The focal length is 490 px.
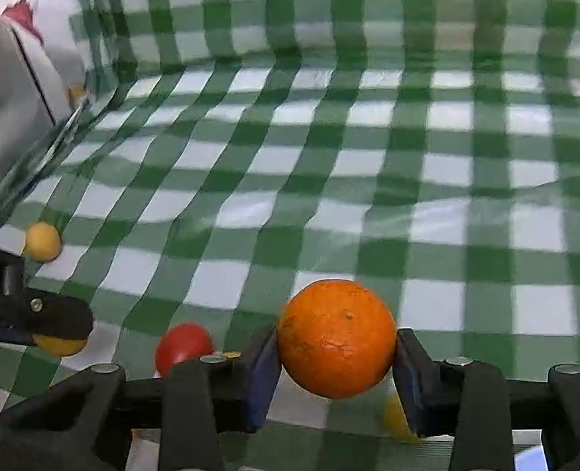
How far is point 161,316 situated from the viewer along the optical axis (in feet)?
0.919

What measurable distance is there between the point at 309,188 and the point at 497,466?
0.281 m

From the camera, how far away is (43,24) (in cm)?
40.0

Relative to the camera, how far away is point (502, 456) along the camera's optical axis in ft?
0.203

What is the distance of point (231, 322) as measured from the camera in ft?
0.892

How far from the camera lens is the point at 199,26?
446 millimetres

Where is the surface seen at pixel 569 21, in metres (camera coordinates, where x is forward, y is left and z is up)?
(0.347, -0.236, 0.185)

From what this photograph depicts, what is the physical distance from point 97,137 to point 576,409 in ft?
1.455

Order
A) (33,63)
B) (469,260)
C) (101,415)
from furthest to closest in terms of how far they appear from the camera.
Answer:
(33,63) > (469,260) > (101,415)

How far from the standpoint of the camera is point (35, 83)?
41.0 cm

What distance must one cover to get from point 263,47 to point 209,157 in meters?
0.138

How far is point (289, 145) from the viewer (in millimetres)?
374

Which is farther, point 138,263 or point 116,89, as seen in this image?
point 116,89

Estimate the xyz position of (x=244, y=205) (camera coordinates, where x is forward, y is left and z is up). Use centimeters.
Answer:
(32.9, 3.1, 2.0)

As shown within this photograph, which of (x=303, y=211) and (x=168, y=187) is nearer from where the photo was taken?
(x=303, y=211)

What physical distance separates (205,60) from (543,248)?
36.3cm

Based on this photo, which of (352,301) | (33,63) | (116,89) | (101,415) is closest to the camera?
(101,415)

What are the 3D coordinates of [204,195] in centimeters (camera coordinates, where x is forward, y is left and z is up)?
(34.7, 6.1, 2.8)

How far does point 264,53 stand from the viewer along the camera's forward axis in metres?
0.448

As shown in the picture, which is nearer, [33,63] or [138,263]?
[138,263]

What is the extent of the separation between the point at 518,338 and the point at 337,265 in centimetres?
11.1

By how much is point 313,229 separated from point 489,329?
0.401 ft

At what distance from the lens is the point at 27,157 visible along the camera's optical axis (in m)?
0.404
